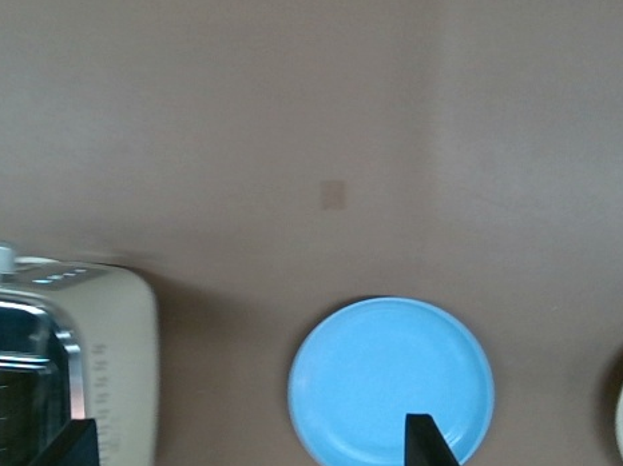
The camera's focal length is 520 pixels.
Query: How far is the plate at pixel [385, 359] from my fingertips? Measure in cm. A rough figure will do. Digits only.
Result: 38
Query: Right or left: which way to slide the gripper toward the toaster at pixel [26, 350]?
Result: left
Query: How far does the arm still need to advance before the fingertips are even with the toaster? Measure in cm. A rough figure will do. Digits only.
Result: 20
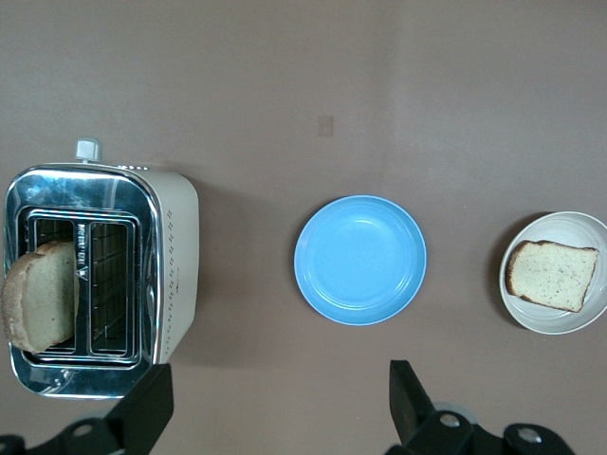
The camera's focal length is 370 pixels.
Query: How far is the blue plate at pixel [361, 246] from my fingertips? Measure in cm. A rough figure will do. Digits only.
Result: 41
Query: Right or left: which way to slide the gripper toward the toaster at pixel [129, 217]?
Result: left
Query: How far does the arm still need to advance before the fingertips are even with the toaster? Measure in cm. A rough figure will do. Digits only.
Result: 20
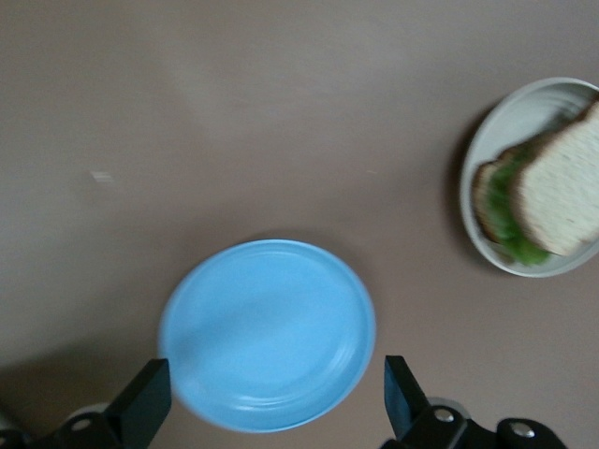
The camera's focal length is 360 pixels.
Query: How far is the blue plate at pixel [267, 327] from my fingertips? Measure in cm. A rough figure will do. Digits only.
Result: 20
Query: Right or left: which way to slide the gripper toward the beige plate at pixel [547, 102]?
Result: right
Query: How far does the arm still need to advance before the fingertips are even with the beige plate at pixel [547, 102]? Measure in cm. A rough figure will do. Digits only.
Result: 21
